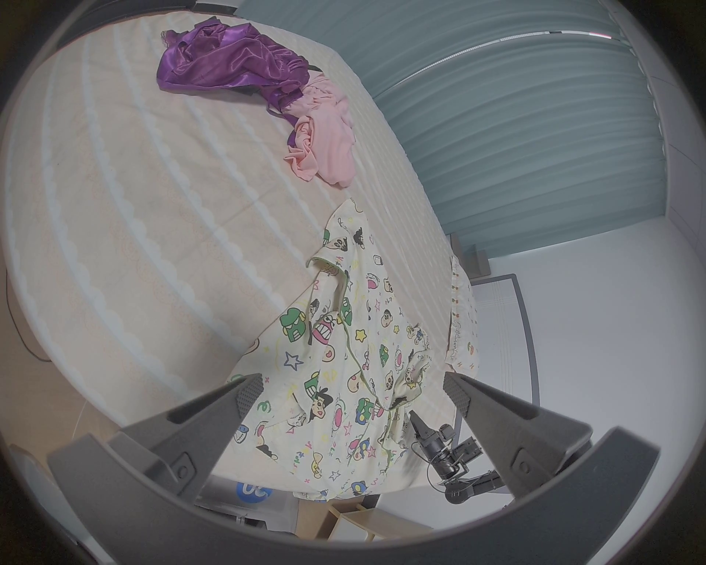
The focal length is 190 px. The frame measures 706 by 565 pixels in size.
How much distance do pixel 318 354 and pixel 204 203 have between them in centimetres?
24.8

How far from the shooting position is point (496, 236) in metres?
1.417

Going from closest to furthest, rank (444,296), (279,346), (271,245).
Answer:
(279,346)
(271,245)
(444,296)

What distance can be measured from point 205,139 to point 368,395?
50.6 centimetres

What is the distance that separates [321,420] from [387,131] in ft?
3.995

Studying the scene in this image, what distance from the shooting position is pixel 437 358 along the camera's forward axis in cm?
66.9

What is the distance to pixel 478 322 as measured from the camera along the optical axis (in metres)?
1.177

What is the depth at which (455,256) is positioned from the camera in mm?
1350

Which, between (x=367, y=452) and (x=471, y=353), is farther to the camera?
(x=471, y=353)

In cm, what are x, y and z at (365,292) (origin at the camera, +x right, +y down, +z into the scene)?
(2.9, 1.9, 37.6)

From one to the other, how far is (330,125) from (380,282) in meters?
0.339

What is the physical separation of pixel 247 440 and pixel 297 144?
43.3cm

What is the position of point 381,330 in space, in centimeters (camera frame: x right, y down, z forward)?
(6.7, 10.5, 41.1)

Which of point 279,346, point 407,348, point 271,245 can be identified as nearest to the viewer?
point 279,346

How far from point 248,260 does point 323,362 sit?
176mm

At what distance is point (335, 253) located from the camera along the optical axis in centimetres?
29.7

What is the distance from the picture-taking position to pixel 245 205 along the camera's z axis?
9.03 inches

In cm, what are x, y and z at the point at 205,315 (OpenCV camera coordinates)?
(-15.6, 3.5, 17.2)

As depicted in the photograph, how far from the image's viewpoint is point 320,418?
0.244 meters

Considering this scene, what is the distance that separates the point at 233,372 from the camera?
0.179m

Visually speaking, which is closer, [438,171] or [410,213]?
[410,213]

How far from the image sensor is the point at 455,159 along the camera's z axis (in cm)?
112.5

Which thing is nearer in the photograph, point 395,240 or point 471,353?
point 395,240
